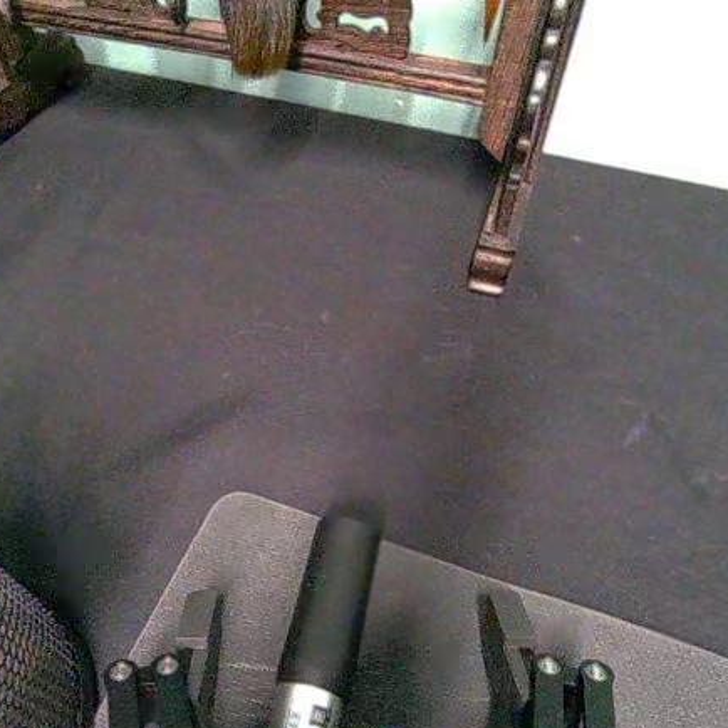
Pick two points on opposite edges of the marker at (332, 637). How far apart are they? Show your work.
Physical size ≈ 1.8 cm
Edges: (291, 627), (359, 644)
Apparent size = √((359 − 291)² + (644 − 627)²) = 70 px
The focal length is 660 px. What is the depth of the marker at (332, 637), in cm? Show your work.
Distance from the camera = focal length × physical size / apparent size = 660 × 1.8 / 70 = 17.0 cm
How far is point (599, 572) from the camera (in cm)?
19.0
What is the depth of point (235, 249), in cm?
27.6
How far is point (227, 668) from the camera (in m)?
0.18
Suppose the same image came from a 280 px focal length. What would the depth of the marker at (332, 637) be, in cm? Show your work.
Distance from the camera = focal length × physical size / apparent size = 280 × 1.8 / 70 = 7.2 cm
